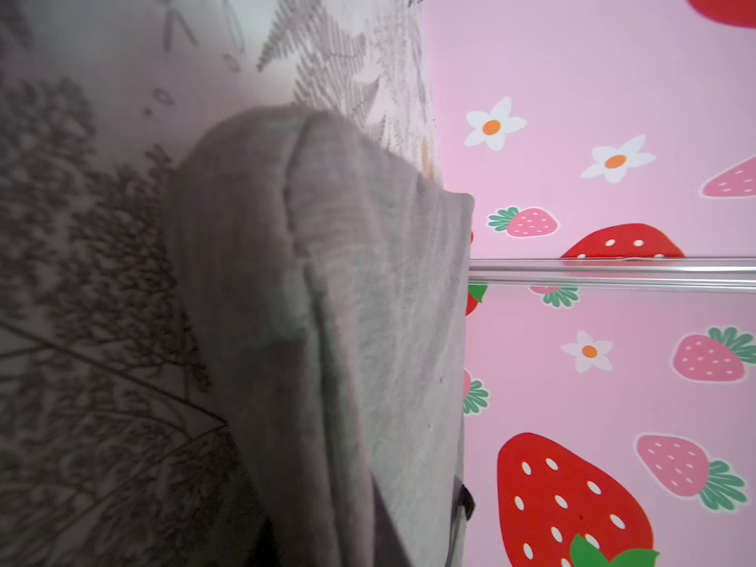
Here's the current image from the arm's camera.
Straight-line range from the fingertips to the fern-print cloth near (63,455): 6.8 centimetres.
